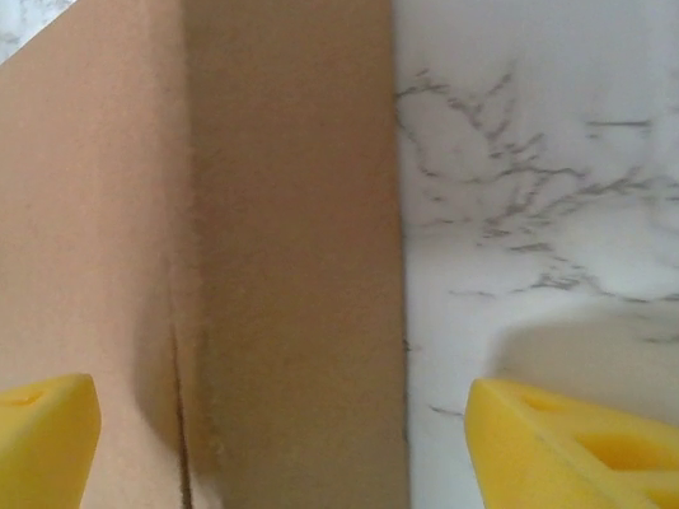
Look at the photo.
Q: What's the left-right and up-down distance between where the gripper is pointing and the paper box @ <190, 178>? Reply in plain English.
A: Getting the TCP in line with the paper box @ <190, 178> takes 1.5 centimetres to the left and 4.3 centimetres up.
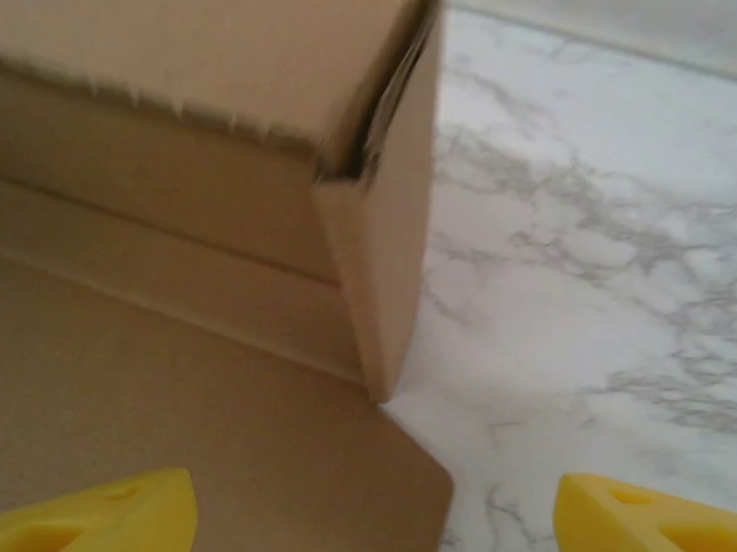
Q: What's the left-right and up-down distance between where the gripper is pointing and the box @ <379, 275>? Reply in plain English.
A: Getting the TCP in line with the box @ <379, 275> takes 0.1 centimetres to the right and 3.0 centimetres up.
